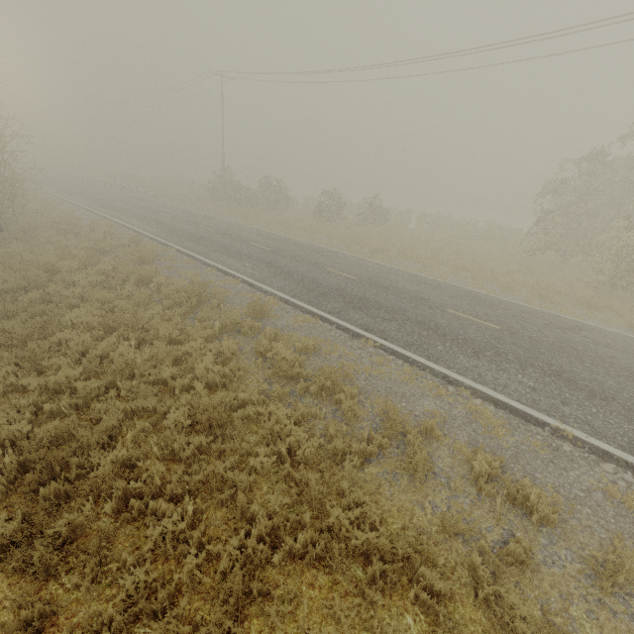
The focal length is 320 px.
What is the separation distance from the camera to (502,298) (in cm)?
1320

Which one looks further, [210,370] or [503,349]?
[503,349]

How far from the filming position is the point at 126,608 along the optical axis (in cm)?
365

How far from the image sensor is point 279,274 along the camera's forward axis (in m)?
13.6

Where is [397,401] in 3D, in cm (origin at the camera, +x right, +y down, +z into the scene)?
(179, 188, 704)

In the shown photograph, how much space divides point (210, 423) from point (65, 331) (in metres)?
4.89

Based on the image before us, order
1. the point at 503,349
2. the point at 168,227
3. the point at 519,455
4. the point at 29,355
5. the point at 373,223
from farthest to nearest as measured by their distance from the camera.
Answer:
the point at 373,223 > the point at 168,227 > the point at 503,349 > the point at 29,355 > the point at 519,455

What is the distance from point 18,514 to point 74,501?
64 cm

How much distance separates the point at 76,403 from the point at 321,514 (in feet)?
17.1

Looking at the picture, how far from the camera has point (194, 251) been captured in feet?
53.3

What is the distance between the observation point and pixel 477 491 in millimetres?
5141

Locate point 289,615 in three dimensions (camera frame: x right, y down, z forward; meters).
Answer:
(-0.31, 3.40, 3.60)

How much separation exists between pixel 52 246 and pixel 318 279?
12817mm

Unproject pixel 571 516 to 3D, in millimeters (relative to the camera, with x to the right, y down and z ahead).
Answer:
(3911, 3072, 4879)

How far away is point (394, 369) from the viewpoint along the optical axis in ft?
26.7

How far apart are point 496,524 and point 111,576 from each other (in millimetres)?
5187

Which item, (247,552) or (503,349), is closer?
(247,552)

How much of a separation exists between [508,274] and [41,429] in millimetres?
18708

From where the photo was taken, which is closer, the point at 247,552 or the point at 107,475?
the point at 247,552

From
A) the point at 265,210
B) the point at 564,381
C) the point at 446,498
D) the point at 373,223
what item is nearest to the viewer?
the point at 446,498

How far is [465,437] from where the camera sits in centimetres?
621

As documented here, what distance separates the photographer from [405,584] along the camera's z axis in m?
4.08

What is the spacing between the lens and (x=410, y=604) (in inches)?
154
